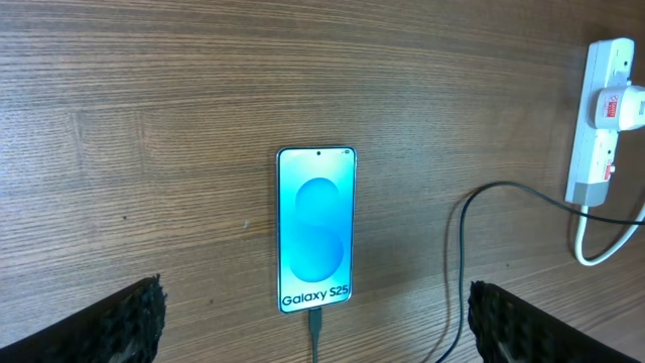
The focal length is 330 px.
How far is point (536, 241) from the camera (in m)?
0.430
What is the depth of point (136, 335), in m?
0.083
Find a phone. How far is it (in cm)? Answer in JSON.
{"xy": [316, 169], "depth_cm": 27.3}
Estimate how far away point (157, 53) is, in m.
0.220
